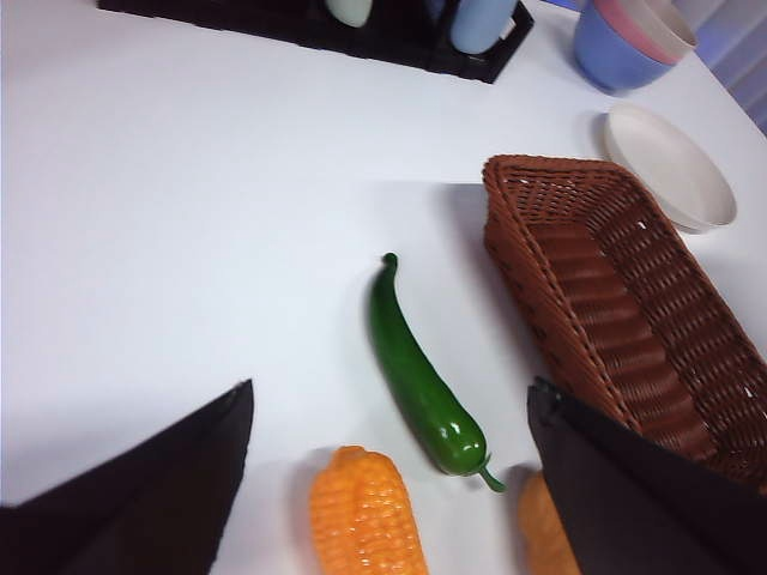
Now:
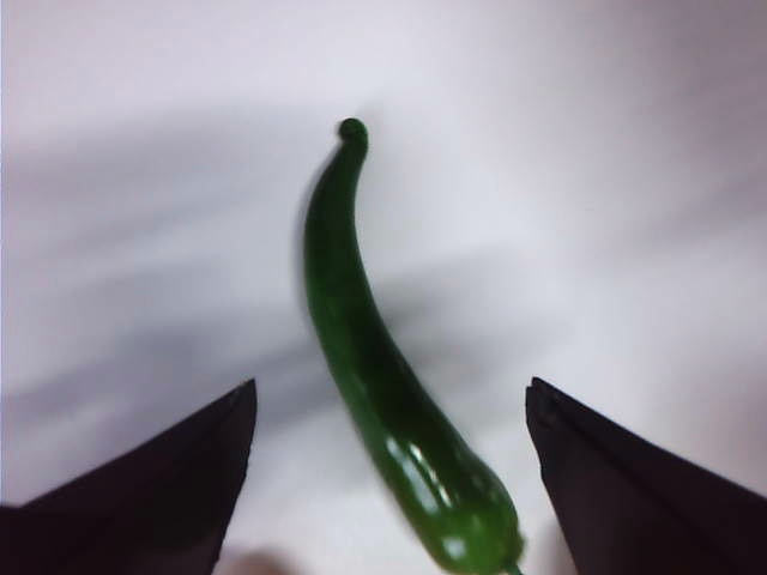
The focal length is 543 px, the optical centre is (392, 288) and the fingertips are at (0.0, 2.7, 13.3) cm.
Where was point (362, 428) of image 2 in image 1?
[400, 404]
